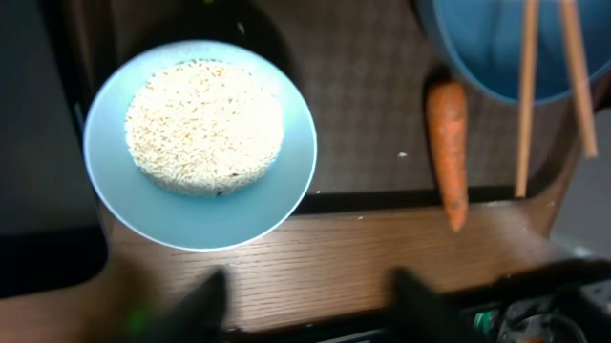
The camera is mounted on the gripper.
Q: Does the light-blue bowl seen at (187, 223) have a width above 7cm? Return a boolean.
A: True
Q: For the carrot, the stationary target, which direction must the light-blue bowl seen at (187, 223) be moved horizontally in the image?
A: Right
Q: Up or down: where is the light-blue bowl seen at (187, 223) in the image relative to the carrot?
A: Down
